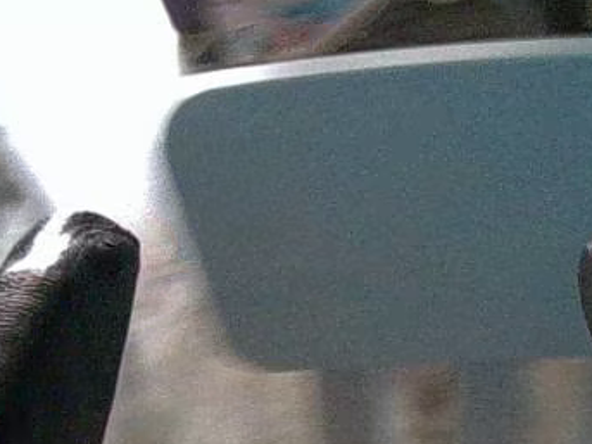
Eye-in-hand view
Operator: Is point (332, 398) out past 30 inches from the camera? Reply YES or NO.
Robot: NO
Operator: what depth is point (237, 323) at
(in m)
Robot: Approximately 0.411 meters
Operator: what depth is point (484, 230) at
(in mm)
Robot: Approximately 372 millimeters
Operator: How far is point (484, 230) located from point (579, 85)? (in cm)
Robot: Approximately 8.9 centimeters
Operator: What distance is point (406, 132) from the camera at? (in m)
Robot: Approximately 0.344 meters
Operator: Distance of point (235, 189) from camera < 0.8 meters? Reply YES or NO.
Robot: YES
